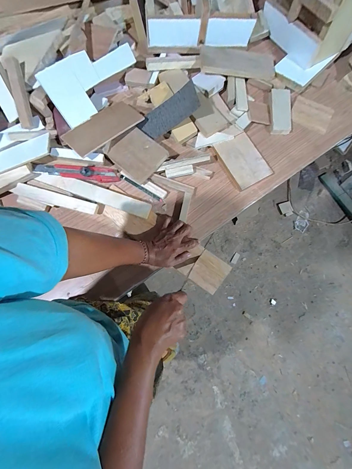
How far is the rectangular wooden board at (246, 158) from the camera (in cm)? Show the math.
Edge pixels: (229, 139), (255, 183)
Actual size across the line of sight ~ 12.1 cm
Apparent size = sqrt((255 - 229)**2 + (183 - 139)**2) = 51 px
Focal length ~ 220 px
Distance = focal length * actual size / apparent size = 220 * 12.1 / 51 = 52.2 cm
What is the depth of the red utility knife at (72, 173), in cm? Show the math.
Edge pixels: (34, 169), (121, 177)
Actual size across the line of sight ~ 19.8 cm
Apparent size = sqrt((121 - 34)**2 + (177 - 169)**2) = 87 px
Distance = focal length * actual size / apparent size = 220 * 19.8 / 87 = 50.1 cm
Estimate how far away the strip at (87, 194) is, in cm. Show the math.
Edge pixels: (40, 175), (150, 212)
Actual size across the line of sight ~ 26.2 cm
Apparent size = sqrt((150 - 40)**2 + (212 - 175)**2) = 116 px
Distance = focal length * actual size / apparent size = 220 * 26.2 / 116 = 49.7 cm
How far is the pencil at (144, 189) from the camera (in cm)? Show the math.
Edge pixels: (120, 174), (161, 201)
Actual size across the line of sight ~ 11.4 cm
Apparent size = sqrt((161 - 120)**2 + (201 - 174)**2) = 49 px
Distance = focal length * actual size / apparent size = 220 * 11.4 / 49 = 51.2 cm
